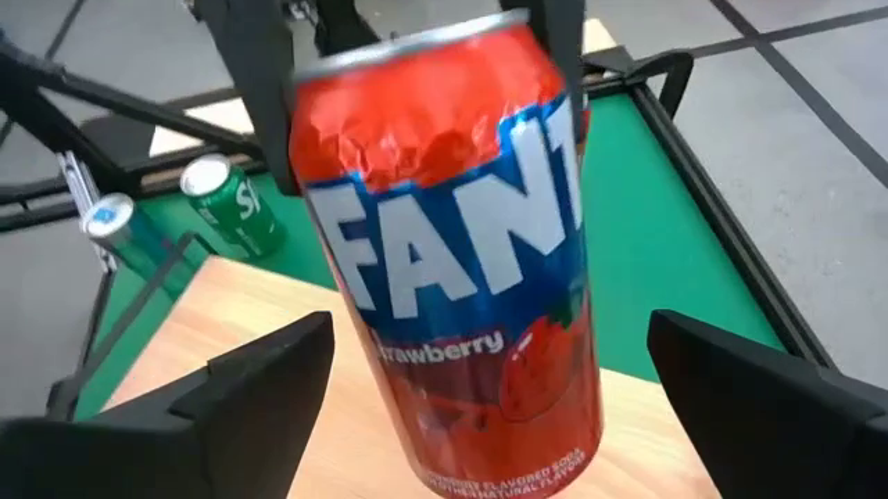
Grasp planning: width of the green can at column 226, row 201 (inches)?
approximately 2.3 inches

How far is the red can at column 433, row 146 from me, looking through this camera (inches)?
approximately 3.3 inches

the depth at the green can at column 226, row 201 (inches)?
approximately 18.4 inches

